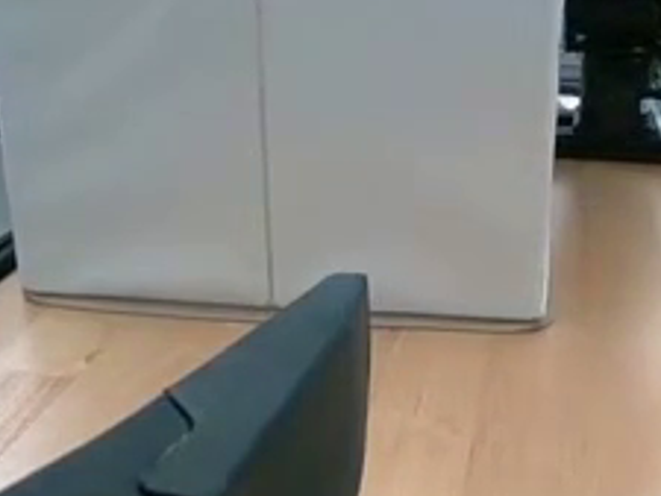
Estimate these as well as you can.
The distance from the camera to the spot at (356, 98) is 471 mm.
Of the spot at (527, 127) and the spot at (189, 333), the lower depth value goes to the spot at (527, 127).
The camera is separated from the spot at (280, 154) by 494 mm.
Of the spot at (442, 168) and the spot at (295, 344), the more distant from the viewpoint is the spot at (442, 168).
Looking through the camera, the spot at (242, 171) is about 504 mm away.
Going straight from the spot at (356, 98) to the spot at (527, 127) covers 86 mm.
